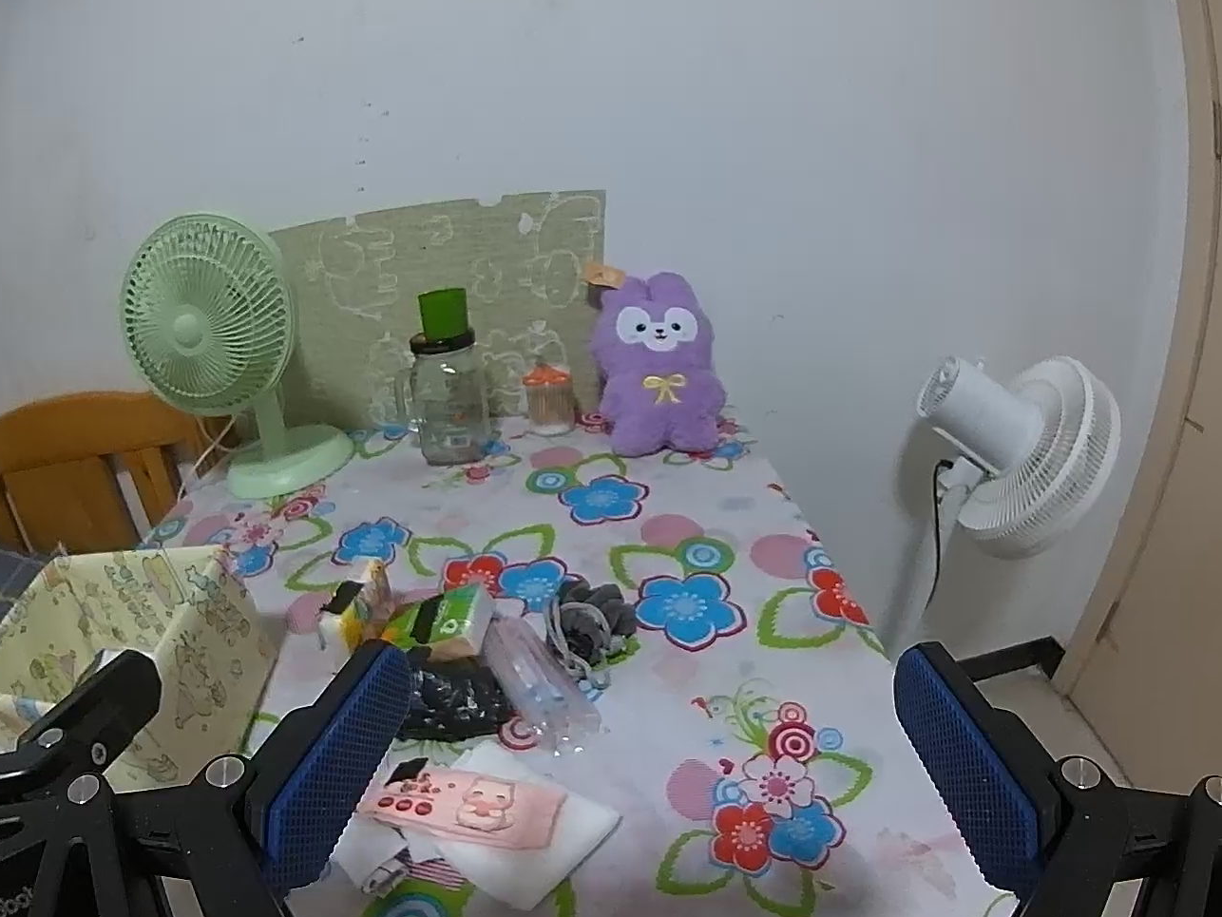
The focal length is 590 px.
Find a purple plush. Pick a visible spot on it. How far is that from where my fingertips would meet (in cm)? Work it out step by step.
Where the fingertips would meet: at (655, 640), depth ≈ 12.9 cm
Purple plush: at (653, 335), depth ≈ 62.5 cm
Forward = object depth - fingertip depth = 62.5 - 12.9 = 49.6 cm
Right of the fingertips ≈ 0.1 cm
Down from the fingertips ≈ -19.2 cm
Total distance = √(forward² + right² + down²) = √(49.6² + 0.1² + (-19.2)²) = 53.2 cm
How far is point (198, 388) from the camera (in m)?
0.457
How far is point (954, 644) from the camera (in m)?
1.090
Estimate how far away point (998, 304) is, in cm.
75.4
